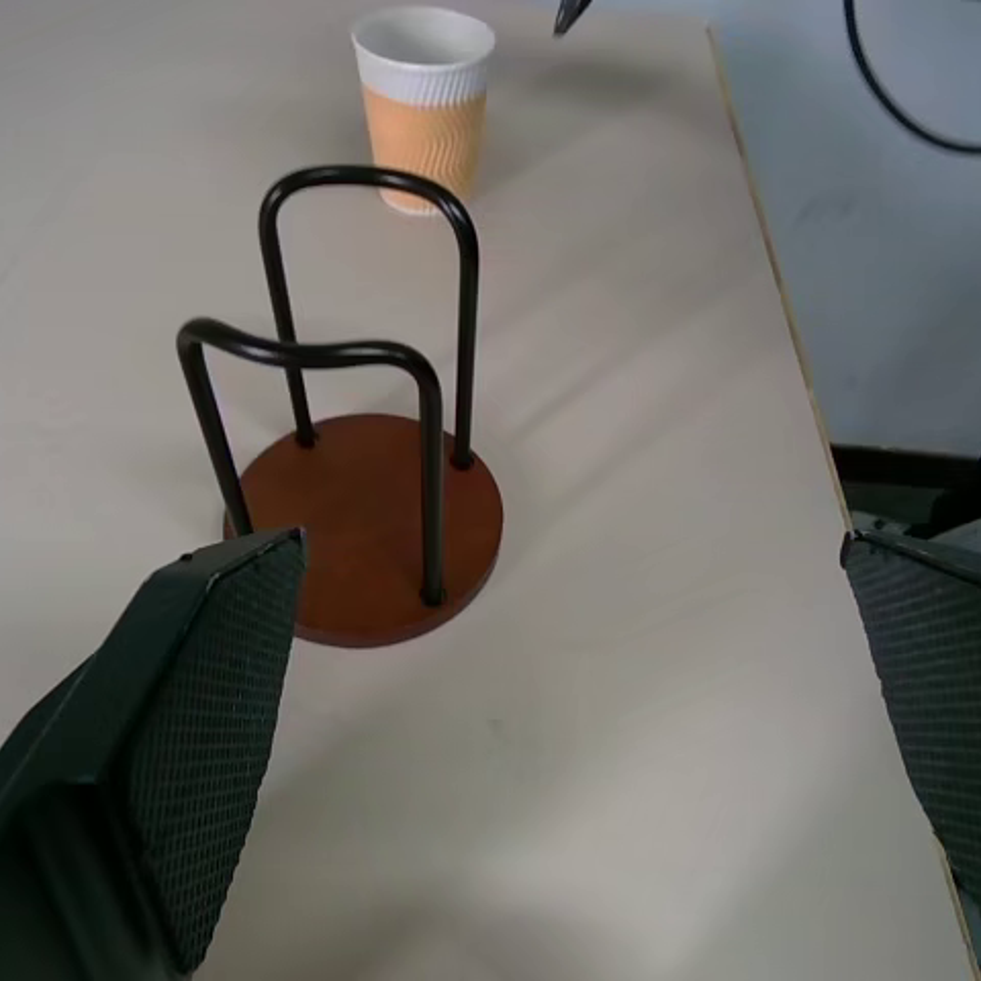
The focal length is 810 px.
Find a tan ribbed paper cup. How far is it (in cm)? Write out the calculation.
Location: (442, 137)
Edges: (364, 90), (484, 107)
Span in the image = sqrt((484 - 364)^2 + (107 - 90)^2) = 121 px
Actual span ≈ 6.2 cm
Distance from the camera = focal length * actual span / span in the image = 810 * 6.2 / 121 = 41.5 cm
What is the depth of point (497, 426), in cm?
34.5
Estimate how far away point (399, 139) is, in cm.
41.8
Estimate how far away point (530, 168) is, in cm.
47.3
